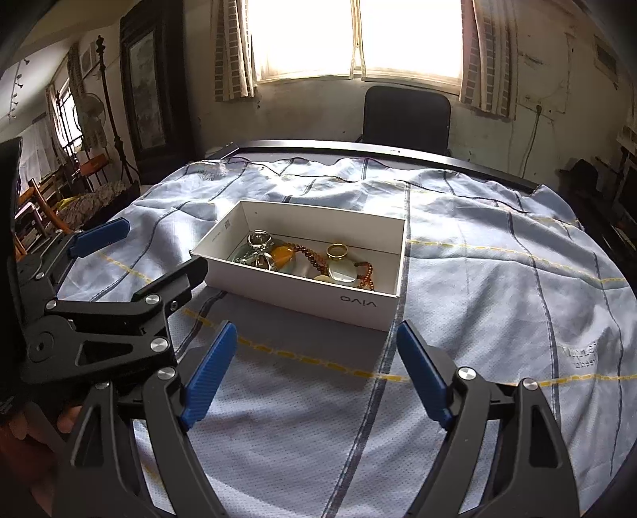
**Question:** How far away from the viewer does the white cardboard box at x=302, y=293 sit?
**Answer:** 18.4 centimeters, roughly.

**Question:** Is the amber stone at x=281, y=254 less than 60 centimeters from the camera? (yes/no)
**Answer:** Yes.

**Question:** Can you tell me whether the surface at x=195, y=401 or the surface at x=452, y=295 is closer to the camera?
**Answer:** The surface at x=195, y=401 is the nearer one.

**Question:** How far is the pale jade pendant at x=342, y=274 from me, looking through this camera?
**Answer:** Depth: 22.2 centimeters.

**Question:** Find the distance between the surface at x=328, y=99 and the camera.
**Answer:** I'd estimate 107.8 centimeters.

